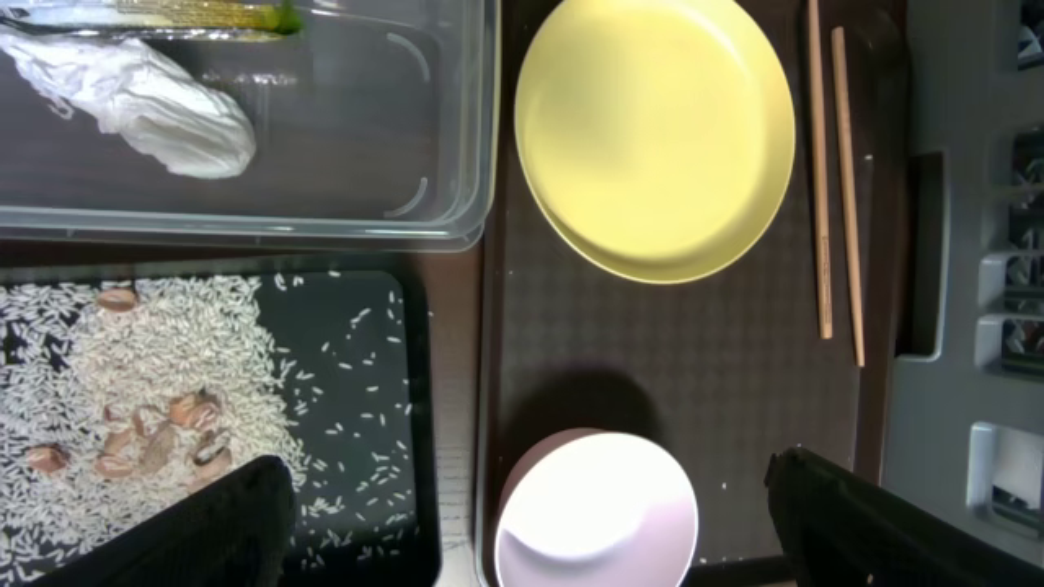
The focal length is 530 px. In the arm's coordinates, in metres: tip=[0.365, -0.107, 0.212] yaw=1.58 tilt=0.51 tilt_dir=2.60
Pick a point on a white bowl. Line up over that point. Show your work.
White bowl: at (599, 516)
Where the gripper would land: (417, 341)
Offset right in the picture ≈ 0.112 m
Offset up in the picture ≈ -0.112 m
Picture right, in the arm's axes = (cos(yaw), sin(yaw)) = (cos(1.58), sin(1.58)) = (-0.009, 1.000)
Picture up, in the arm's axes = (-sin(yaw), cos(yaw)) = (-1.000, -0.009)
Move = offset right * picture right + offset up * picture up = 0.112 * (-0.009, 1.000) + (-0.112) * (-1.000, -0.009) = (0.111, 0.113) m
Goal = tip + move = (0.365, -0.107) + (0.111, 0.113) = (0.476, 0.006) m
Distance to move = sqrt(0.111^2 + 0.113^2) = 0.158 m
Lined up before moving (within 0.02 m)? 0.158 >= 0.02, so no
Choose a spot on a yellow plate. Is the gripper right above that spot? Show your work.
Yellow plate: at (654, 106)
Where the gripper would land: (417, 341)
Offset right in the picture ≈ 0.145 m
Offset up in the picture ≈ 0.146 m
Picture right, in the arm's axes = (cos(yaw), sin(yaw)) = (cos(1.58), sin(1.58)) = (-0.009, 1.000)
Picture up, in the arm's axes = (-sin(yaw), cos(yaw)) = (-1.000, -0.009)
Move = offset right * picture right + offset up * picture up = 0.145 * (-0.009, 1.000) + 0.146 * (-1.000, -0.009) = (-0.147, 0.144) m
Goal = tip + move = (0.365, -0.107) + (-0.147, 0.144) = (0.218, 0.037) m
Distance to move = sqrt((-0.147)^2 + 0.144^2) = 0.206 m
Lined up (within 0.02 m)? 0.206 >= 0.02, so no
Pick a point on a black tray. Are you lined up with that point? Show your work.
Black tray: at (694, 366)
Where the gripper would land: (417, 341)
Offset right in the picture ≈ 0.180 m
Offset up in the picture ≈ -0.021 m
Picture right, in the arm's axes = (cos(yaw), sin(yaw)) = (cos(1.58), sin(1.58)) = (-0.009, 1.000)
Picture up, in the arm's axes = (-sin(yaw), cos(yaw)) = (-1.000, -0.009)
Move = offset right * picture right + offset up * picture up = 0.180 * (-0.009, 1.000) + (-0.021) * (-1.000, -0.009) = (0.019, 0.180) m
Goal = tip + move = (0.365, -0.107) + (0.019, 0.180) = (0.384, 0.073) m
Distance to move = sqrt(0.019^2 + 0.180^2) = 0.181 m
Lined up (within 0.02 m)? 0.181 >= 0.02, so no
